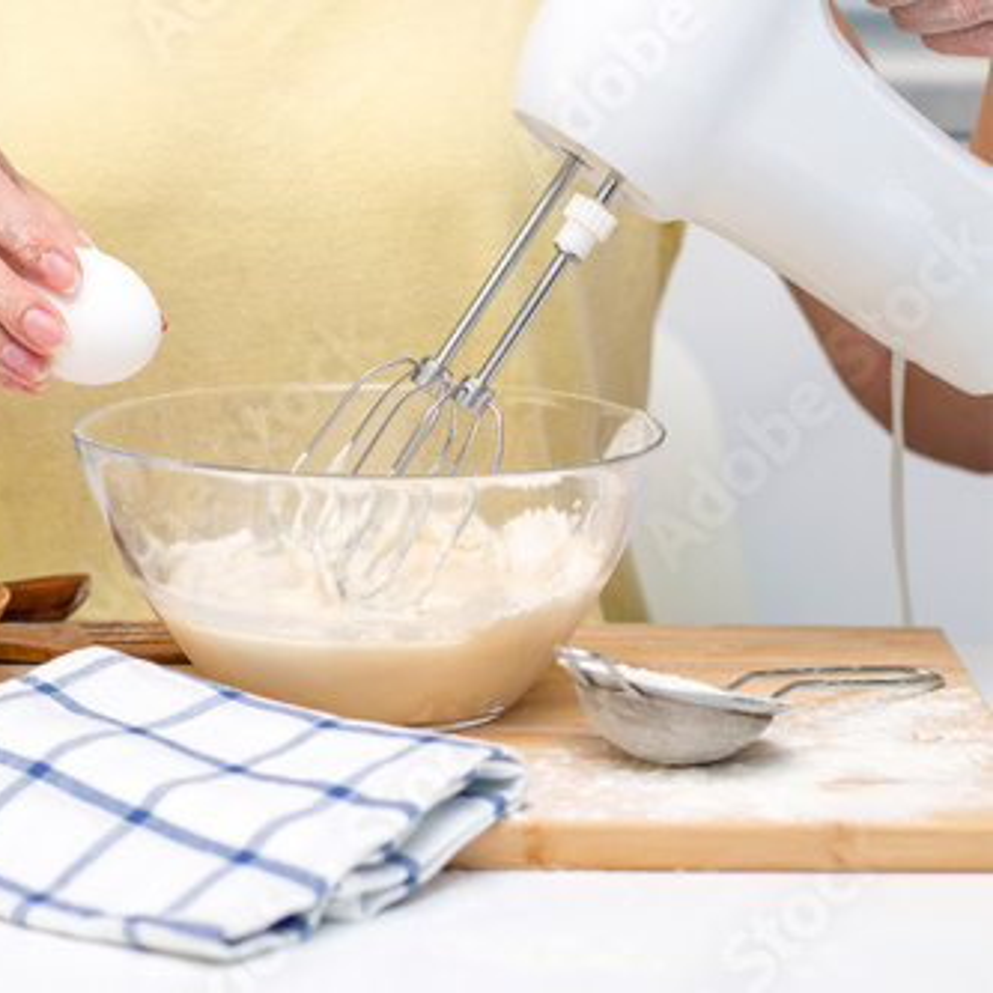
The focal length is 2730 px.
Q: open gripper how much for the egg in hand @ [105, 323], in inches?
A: Close to 1.6 in.
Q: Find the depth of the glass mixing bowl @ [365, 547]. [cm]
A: Around 107.4 cm.
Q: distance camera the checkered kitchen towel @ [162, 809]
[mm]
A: It's about 975 mm away.
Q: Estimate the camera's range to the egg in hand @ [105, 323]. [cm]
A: Looks like 110.2 cm.
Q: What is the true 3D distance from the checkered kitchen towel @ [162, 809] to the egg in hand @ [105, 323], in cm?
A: Roughly 22.3 cm.
